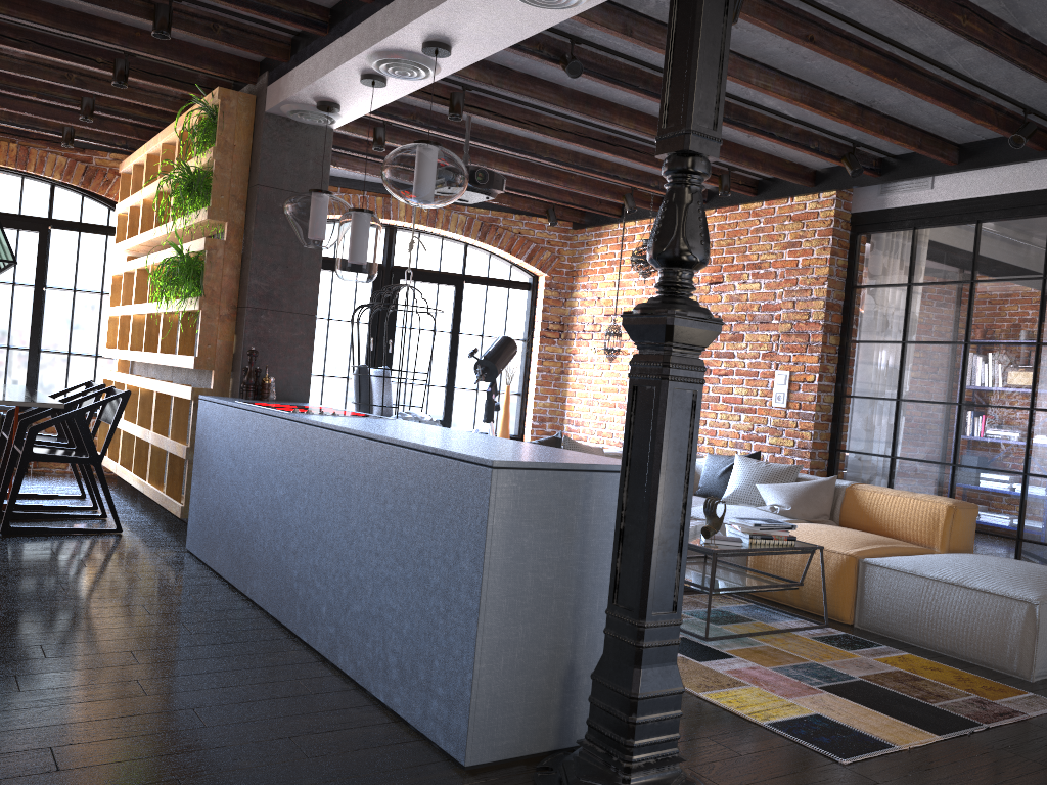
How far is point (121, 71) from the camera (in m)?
5.070
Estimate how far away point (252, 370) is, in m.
4.833
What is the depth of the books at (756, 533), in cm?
440.4
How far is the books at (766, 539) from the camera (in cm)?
440.4
